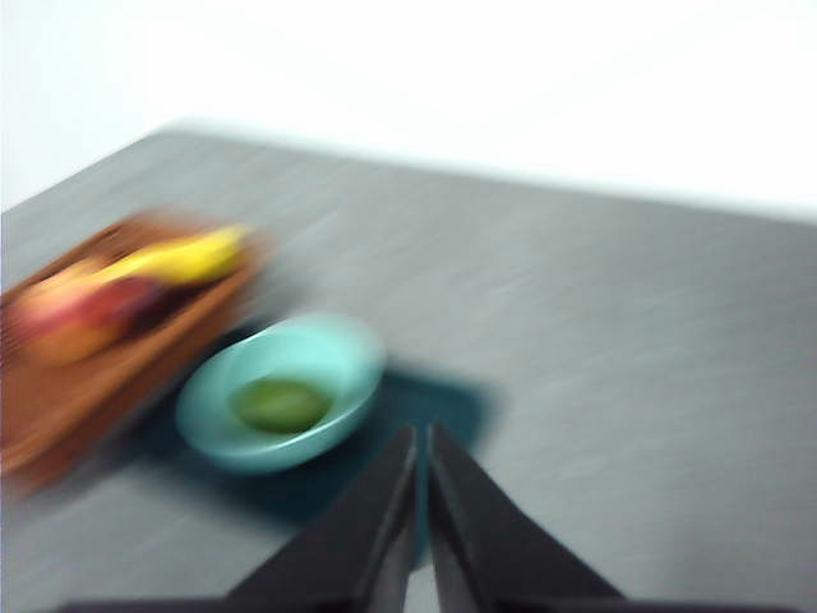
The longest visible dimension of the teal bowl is 17.5 centimetres.
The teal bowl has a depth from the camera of 46.0 centimetres.
